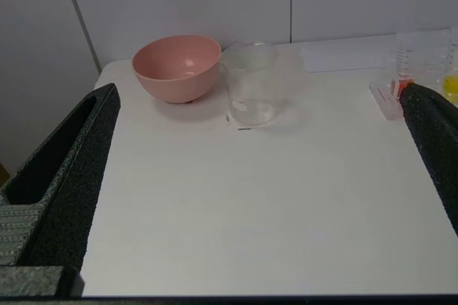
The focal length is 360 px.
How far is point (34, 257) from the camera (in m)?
0.066
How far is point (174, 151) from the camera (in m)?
0.514
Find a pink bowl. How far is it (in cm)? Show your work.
Position in the image: (175, 62)
Opposite edges: (133, 69), (218, 69)
Size in pixels = 218 - 133 = 85 px
Real size ≈ 13.7 cm
Depth = focal length · real size / size in pixels = 360 · 13.7 / 85 = 58.0 cm
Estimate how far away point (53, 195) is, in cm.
7.5
